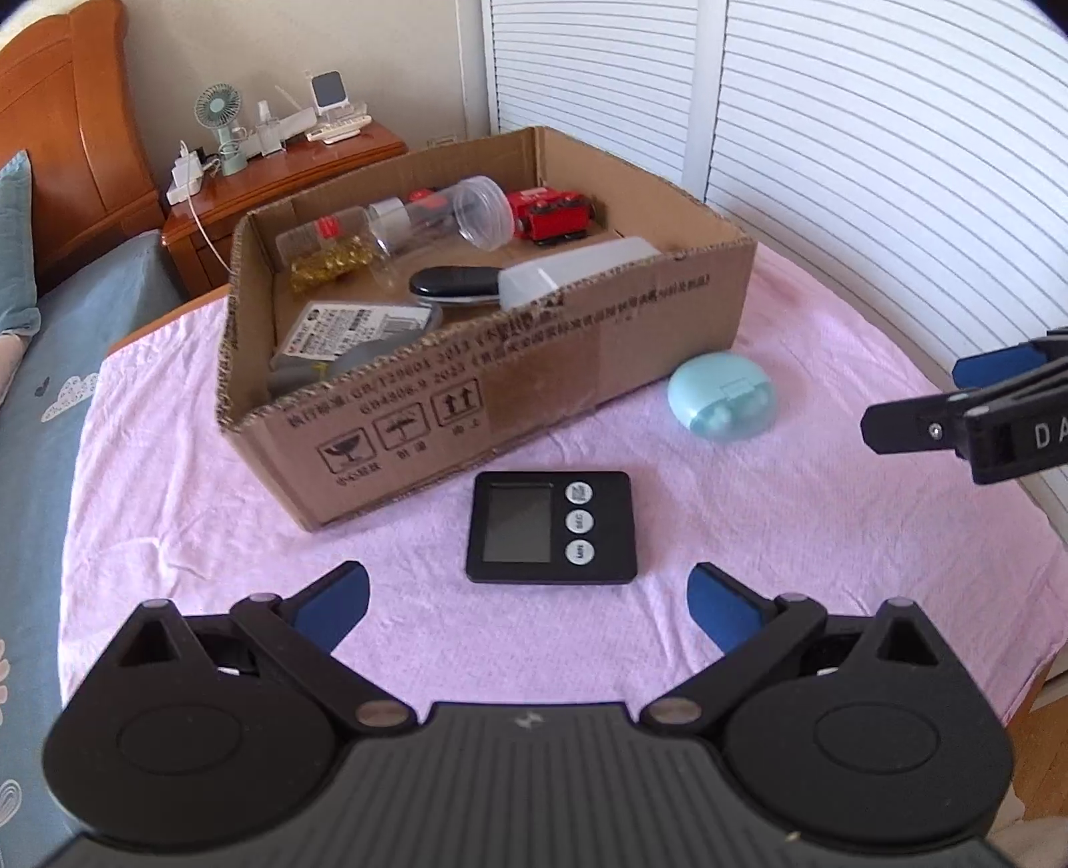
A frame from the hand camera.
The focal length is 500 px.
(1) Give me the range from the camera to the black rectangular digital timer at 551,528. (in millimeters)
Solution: 204 mm
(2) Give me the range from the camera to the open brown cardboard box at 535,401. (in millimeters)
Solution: 220 mm
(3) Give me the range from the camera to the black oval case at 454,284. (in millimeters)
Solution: 259 mm
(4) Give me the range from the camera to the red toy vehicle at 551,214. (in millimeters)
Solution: 308 mm
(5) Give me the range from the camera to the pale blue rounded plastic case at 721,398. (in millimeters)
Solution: 227 mm
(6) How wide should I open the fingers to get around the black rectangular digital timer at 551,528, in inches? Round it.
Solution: 3 in
